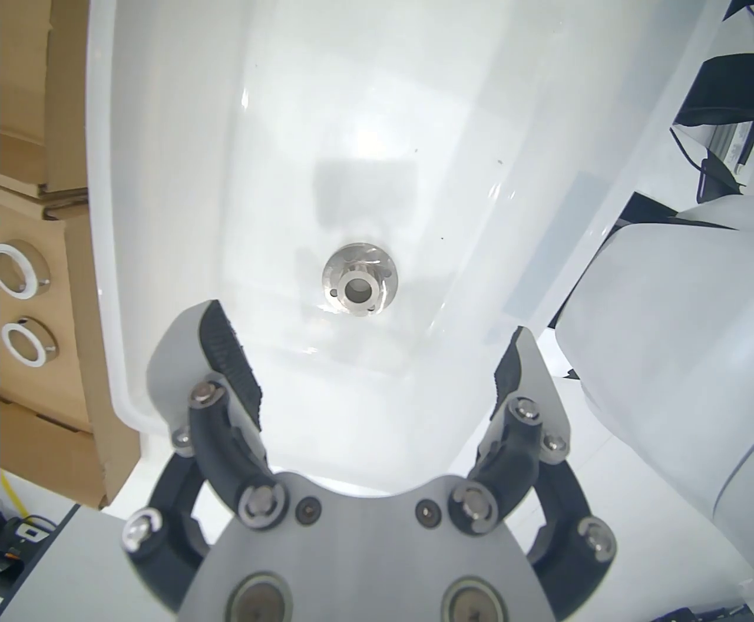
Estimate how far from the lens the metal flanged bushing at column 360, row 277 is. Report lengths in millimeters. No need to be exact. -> Approx. 189 mm.
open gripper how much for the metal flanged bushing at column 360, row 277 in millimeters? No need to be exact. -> Approx. 55 mm.
